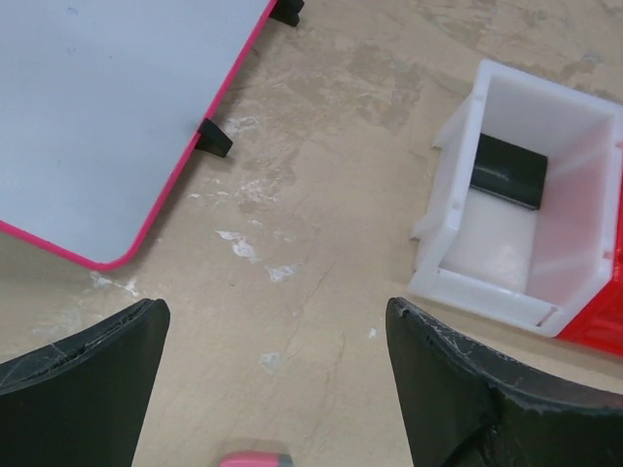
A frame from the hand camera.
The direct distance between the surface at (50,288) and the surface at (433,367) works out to 0.314 metres.
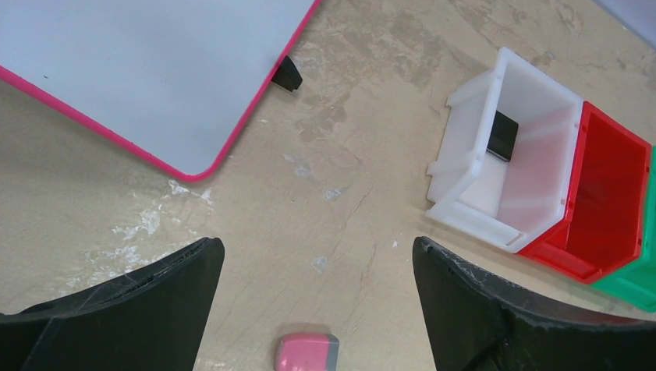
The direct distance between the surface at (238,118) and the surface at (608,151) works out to 0.438 metres.
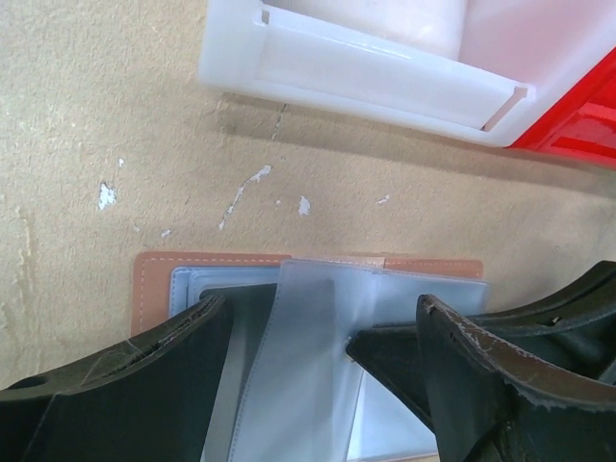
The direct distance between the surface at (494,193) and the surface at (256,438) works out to 0.160 metres.
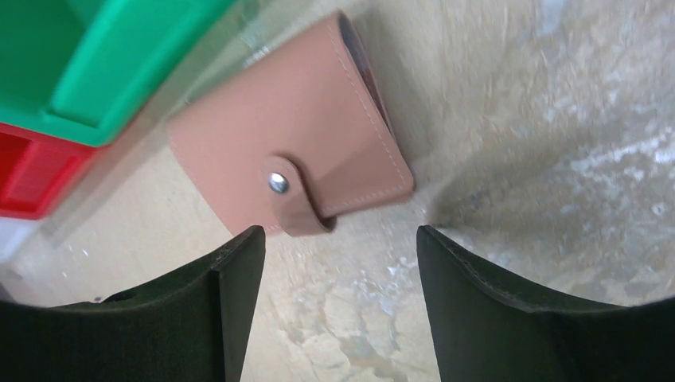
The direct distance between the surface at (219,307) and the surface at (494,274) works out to 0.075 metres.
